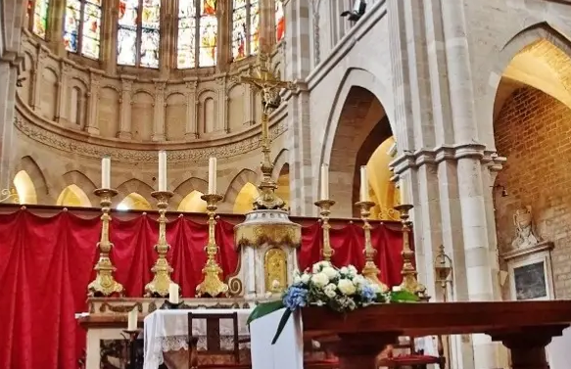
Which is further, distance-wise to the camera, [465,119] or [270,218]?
[465,119]

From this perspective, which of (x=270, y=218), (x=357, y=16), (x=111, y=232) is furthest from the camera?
(x=357, y=16)

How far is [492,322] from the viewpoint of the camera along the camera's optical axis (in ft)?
13.6

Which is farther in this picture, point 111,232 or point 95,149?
point 95,149

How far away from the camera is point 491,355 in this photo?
10288mm

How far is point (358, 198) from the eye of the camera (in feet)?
53.9

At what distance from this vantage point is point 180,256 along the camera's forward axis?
10843mm

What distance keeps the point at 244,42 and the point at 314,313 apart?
60.7ft

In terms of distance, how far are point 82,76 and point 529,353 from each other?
719 inches

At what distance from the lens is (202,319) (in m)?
7.20

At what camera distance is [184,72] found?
2196 cm

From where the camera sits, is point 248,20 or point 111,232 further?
point 248,20

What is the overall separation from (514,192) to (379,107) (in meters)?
3.70

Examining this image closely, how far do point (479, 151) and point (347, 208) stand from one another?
536 cm

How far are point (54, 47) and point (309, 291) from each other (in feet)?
59.5

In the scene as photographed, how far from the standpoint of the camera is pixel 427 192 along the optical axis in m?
11.0

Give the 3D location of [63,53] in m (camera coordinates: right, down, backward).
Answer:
(-5.88, -3.50, -20.59)

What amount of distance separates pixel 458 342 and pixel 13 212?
632cm

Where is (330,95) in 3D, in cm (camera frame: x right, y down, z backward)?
(95, -187, -1567)

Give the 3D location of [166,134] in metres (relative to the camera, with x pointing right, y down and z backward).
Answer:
(-3.30, -1.41, -21.45)

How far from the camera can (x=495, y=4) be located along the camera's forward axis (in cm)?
1241

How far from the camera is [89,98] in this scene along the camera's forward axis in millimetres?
20982

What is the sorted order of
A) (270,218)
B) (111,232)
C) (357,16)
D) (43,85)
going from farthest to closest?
(43,85)
(357,16)
(111,232)
(270,218)
